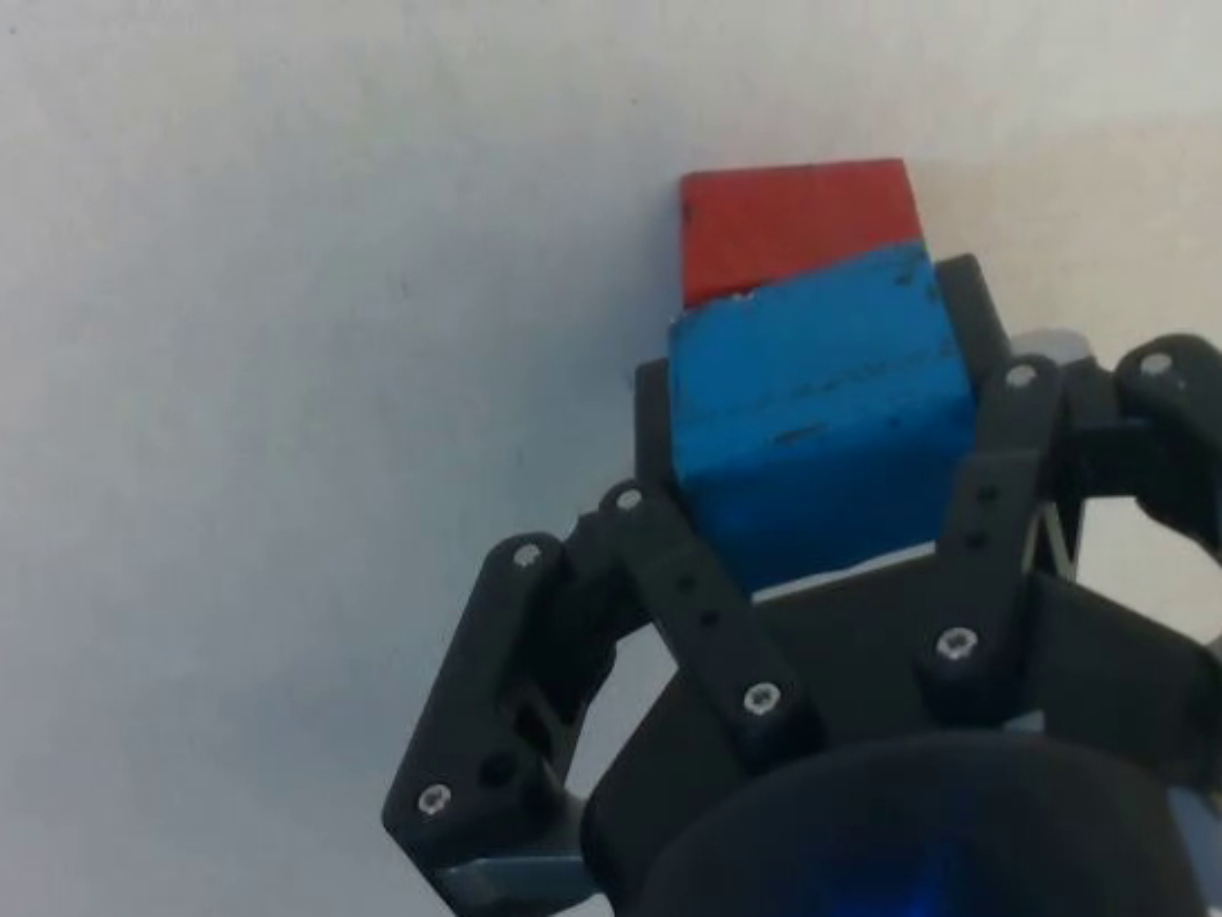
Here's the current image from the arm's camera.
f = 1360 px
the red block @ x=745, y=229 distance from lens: 280 millimeters
